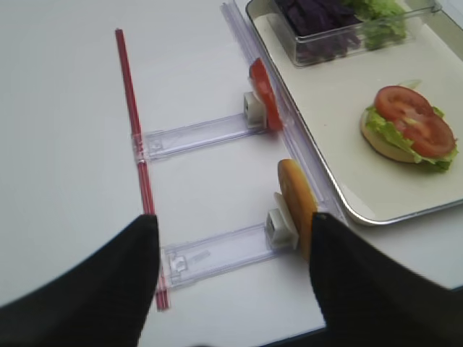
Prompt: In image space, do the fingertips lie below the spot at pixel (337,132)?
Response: Yes.

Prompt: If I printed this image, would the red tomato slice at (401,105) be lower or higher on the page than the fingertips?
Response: The red tomato slice at (401,105) is higher in the image.

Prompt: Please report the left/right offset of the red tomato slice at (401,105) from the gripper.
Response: Probably 18.4 cm right.

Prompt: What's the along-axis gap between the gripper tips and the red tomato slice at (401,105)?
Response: About 27.4 cm along the axis.

